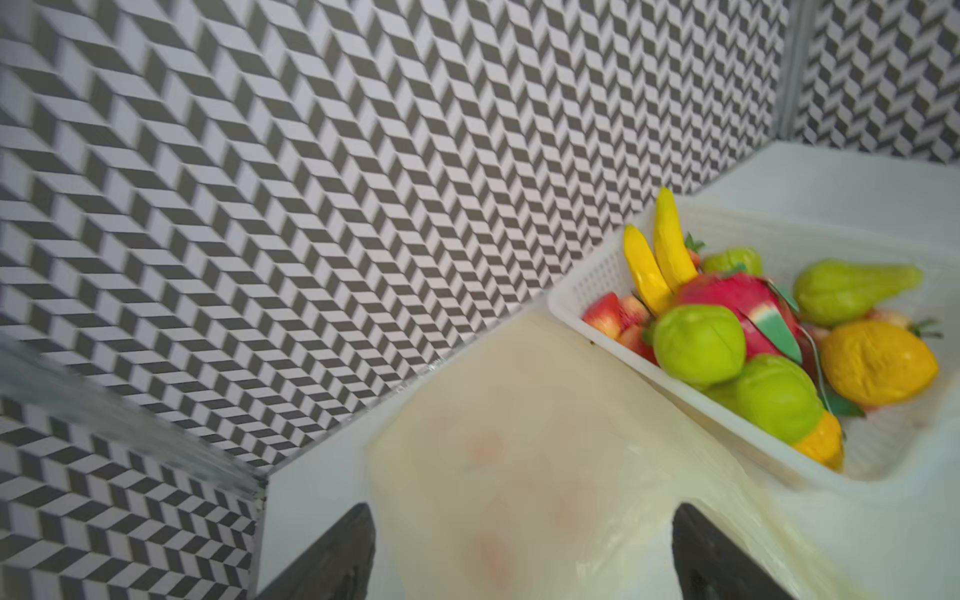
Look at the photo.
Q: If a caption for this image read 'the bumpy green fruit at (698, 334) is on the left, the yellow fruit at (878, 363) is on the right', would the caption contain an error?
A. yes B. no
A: B.
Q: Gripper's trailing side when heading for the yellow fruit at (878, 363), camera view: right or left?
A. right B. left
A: B.
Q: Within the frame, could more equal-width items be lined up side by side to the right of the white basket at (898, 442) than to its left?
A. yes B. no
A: B.
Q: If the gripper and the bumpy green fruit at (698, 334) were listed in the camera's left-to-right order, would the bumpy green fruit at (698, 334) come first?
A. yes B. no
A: B.
